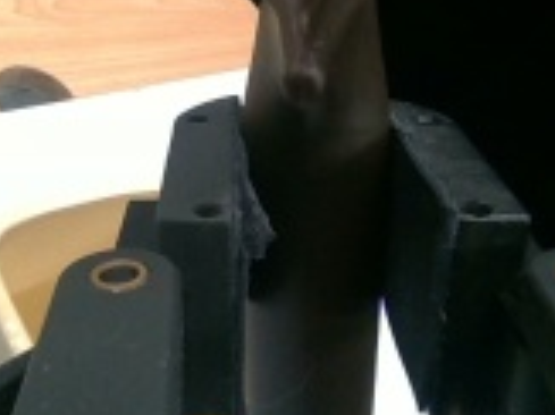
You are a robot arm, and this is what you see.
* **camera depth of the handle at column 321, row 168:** 94 millimetres.
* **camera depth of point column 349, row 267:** 99 millimetres.
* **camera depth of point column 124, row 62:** 459 millimetres.
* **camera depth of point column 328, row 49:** 91 millimetres.
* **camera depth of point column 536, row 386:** 77 millimetres.
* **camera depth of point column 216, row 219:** 79 millimetres.
